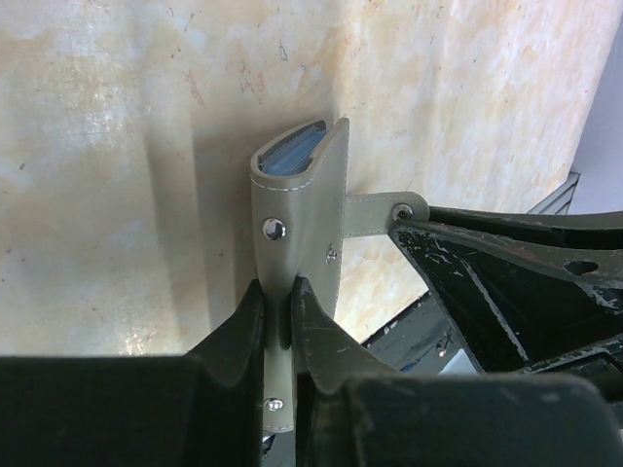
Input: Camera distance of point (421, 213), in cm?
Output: 20.2 cm
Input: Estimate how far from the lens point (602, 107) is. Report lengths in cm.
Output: 61.7 cm
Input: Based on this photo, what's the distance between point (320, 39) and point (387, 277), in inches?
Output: 6.4 in
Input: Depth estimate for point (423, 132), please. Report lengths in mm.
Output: 248 mm
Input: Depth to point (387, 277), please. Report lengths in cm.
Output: 27.9 cm
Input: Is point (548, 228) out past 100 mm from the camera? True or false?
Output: true
